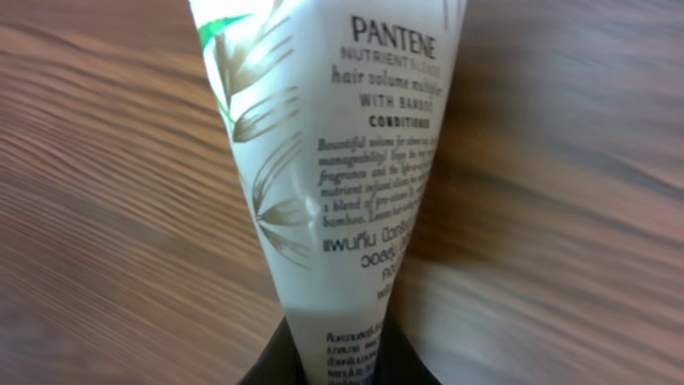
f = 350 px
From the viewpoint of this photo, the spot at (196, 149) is 5.2 in away.
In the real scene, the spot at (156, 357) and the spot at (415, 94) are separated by 7.1 in, point to point.
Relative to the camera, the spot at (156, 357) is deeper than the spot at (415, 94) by 4.2 in.
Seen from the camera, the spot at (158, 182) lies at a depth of 5.6 in.
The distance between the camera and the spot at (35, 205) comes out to 6.9 in.
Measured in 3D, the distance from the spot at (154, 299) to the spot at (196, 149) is 3.1 in.
